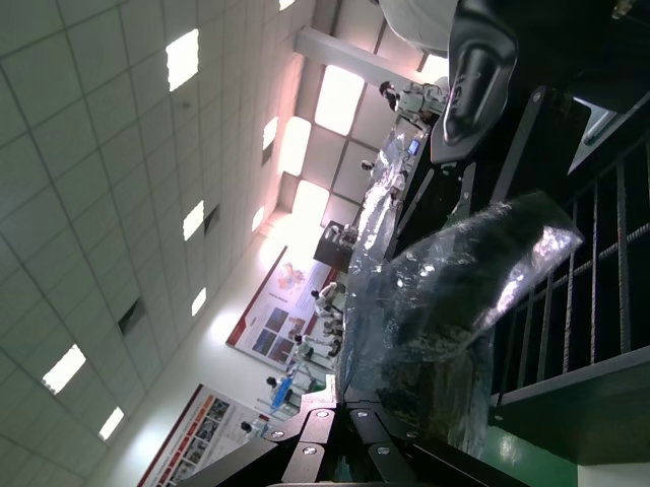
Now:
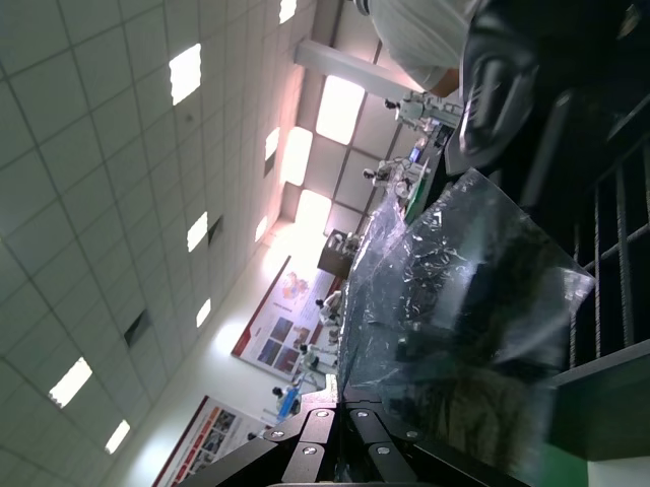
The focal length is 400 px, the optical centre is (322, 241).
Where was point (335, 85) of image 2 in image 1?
[335, 75]
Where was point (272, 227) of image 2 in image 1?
[269, 217]
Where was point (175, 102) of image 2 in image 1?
[171, 89]
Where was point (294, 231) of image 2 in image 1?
[291, 222]
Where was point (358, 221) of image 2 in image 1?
[355, 213]
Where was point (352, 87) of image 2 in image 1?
[352, 77]
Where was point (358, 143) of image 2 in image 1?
[356, 134]
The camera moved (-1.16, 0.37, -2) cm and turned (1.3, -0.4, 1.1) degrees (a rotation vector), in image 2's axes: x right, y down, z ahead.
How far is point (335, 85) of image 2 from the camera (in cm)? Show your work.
In image 1: (335, 75)
Lens distortion: small
With the camera's turn undone = (335, 75) rotated by (-1.3, 0.4, -1.1) degrees = (335, 85)
Shift in x = 335 - 335 = 0 px, too small to triangulate
Depth: about 654.7 cm
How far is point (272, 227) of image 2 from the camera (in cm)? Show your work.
In image 1: (269, 217)
Lens distortion: small
With the camera's turn undone = (269, 217) rotated by (-1.3, 0.4, -1.1) degrees = (272, 227)
Shift in x = 272 - 272 = 0 px, too small to triangulate
Depth: about 872.0 cm
